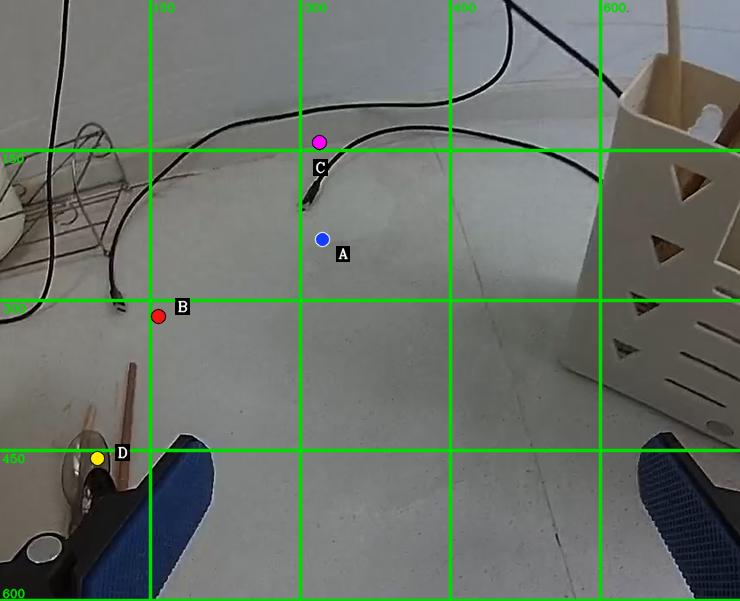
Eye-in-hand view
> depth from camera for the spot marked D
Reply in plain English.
Close to 282 mm.
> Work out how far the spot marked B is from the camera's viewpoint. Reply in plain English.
About 366 mm from the camera.
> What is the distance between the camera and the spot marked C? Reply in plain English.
It's roughly 476 mm from the lens.
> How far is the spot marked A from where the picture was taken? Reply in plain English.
That's 396 mm.
